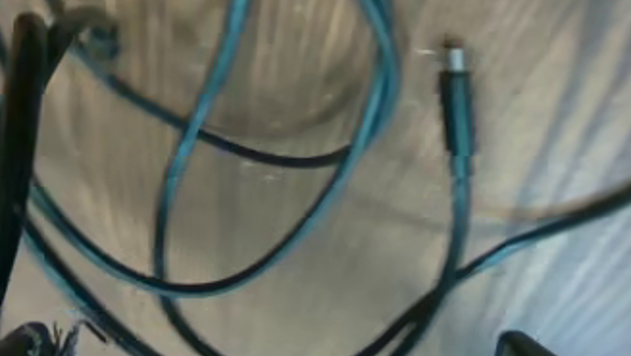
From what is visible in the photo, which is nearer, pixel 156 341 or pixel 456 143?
pixel 456 143

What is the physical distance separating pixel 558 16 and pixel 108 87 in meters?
0.157

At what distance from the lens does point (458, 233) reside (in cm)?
24.5

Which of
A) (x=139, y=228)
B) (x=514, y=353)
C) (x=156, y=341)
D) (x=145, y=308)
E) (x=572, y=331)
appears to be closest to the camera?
(x=514, y=353)

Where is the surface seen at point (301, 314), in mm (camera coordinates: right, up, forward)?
(-9, -78, 366)

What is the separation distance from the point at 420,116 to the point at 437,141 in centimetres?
1.3

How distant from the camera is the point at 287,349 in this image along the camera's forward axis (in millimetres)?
427

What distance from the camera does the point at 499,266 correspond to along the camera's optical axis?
261 millimetres

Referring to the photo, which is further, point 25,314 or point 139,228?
point 25,314

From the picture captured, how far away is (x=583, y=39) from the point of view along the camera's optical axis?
0.157 meters

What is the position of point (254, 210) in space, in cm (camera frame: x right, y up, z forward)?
(-2.7, -1.4, 27.8)

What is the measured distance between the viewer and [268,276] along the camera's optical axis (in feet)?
1.094

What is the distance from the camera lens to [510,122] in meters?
0.189

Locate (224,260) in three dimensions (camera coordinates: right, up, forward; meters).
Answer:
(-0.049, -0.043, 0.333)

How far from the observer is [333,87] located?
0.646 feet

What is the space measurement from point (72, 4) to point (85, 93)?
48mm

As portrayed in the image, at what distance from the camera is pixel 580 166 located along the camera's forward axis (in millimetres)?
197

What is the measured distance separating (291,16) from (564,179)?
0.103 m

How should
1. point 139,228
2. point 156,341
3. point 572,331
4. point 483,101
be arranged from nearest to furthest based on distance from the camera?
point 483,101 → point 572,331 → point 139,228 → point 156,341

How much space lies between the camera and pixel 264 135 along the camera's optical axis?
0.748 ft

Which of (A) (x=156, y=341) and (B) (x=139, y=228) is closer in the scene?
(B) (x=139, y=228)

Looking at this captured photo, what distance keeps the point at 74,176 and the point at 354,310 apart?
16.1 cm

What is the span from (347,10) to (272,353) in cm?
32.5
